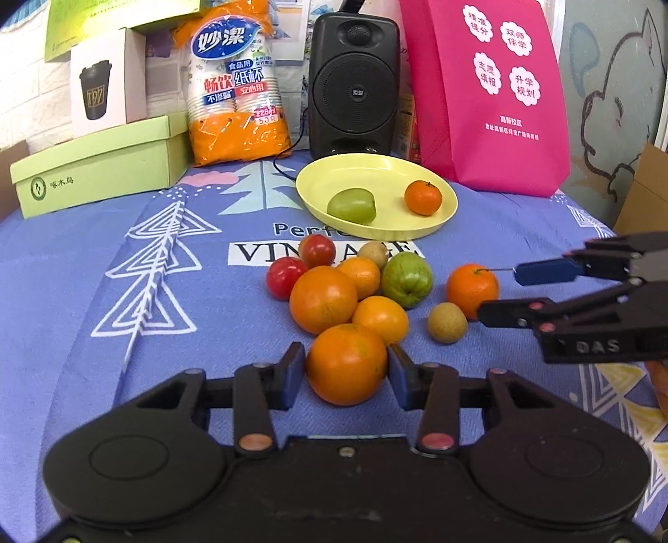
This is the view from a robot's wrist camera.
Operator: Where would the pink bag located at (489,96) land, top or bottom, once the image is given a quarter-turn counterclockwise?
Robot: top
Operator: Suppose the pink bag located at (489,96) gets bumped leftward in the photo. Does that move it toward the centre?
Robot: yes
